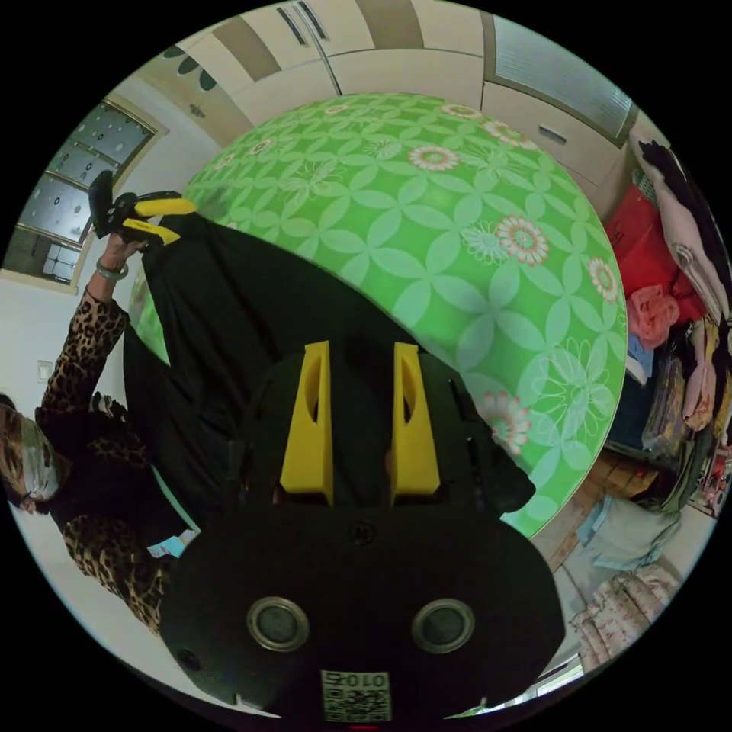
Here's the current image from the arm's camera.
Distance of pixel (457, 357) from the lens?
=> 22.1 centimeters, roughly.
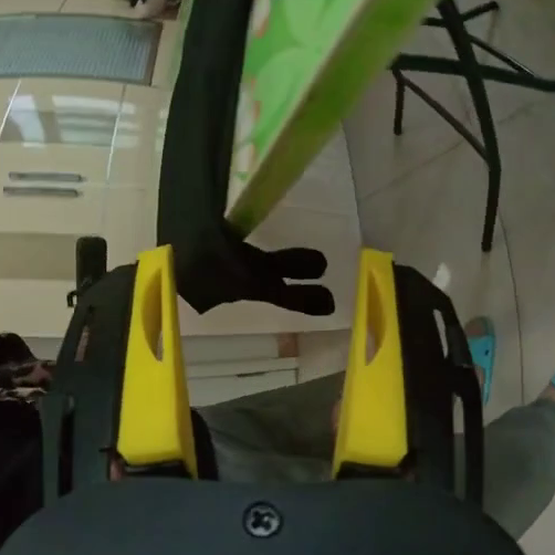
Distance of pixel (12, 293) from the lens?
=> 83.1 centimeters, roughly.
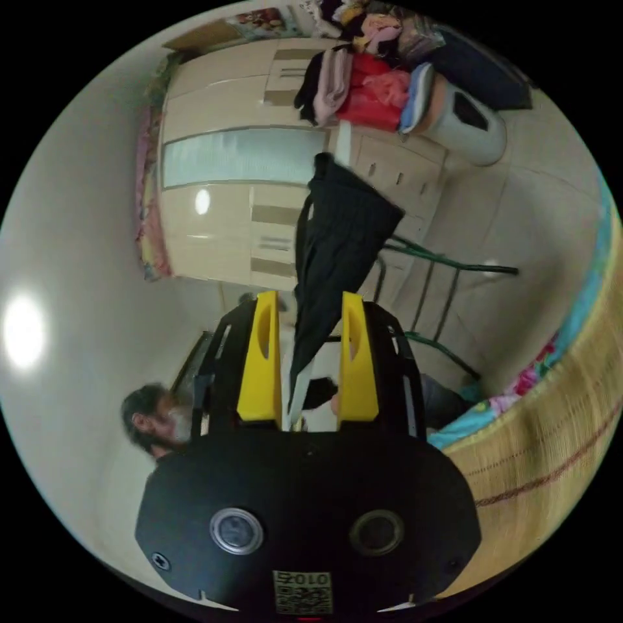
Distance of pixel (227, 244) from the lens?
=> 154.7 centimeters, roughly.
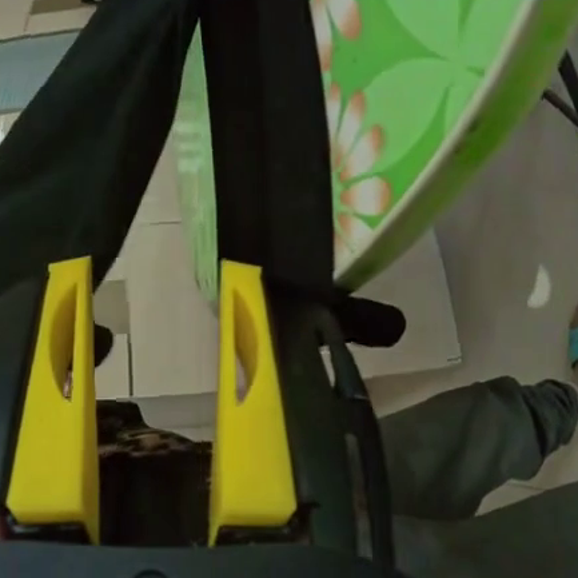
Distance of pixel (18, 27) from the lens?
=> 122.5 centimeters, roughly.
